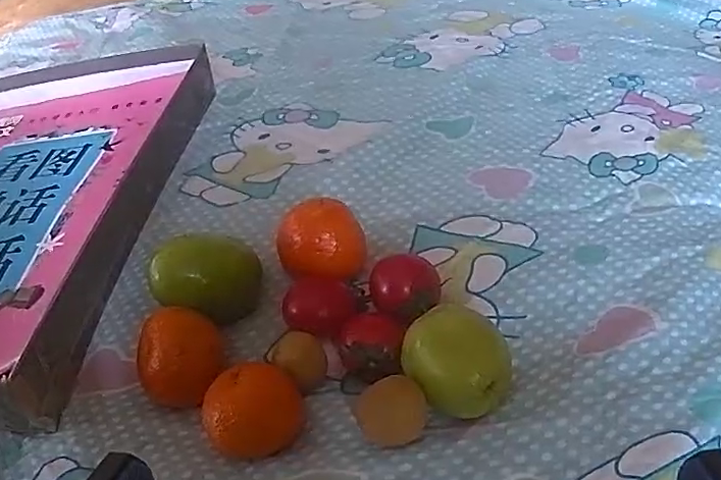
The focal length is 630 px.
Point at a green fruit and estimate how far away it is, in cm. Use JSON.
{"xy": [457, 356], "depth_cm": 22.6}
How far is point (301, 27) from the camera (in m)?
0.516
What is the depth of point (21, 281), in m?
0.292
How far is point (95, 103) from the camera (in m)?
0.426
